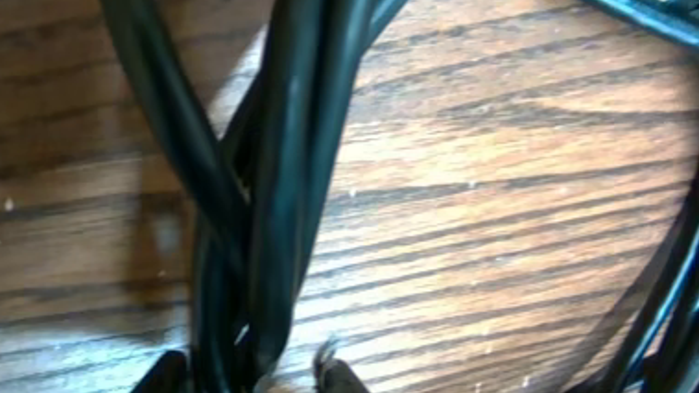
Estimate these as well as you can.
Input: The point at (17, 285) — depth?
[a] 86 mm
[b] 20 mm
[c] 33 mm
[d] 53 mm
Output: [a] 86 mm
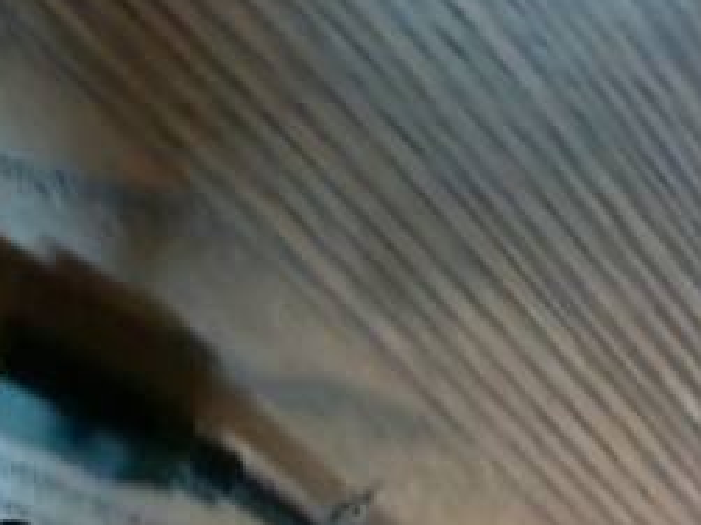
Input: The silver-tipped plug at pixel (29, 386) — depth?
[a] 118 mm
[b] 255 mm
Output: [a] 118 mm
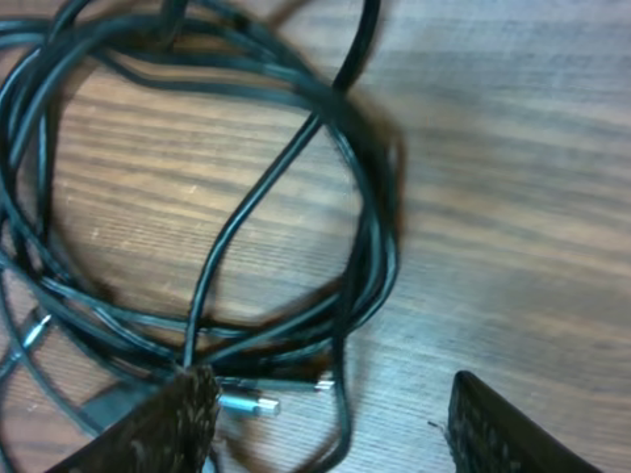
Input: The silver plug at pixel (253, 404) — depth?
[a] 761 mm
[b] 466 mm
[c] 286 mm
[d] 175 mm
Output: [d] 175 mm
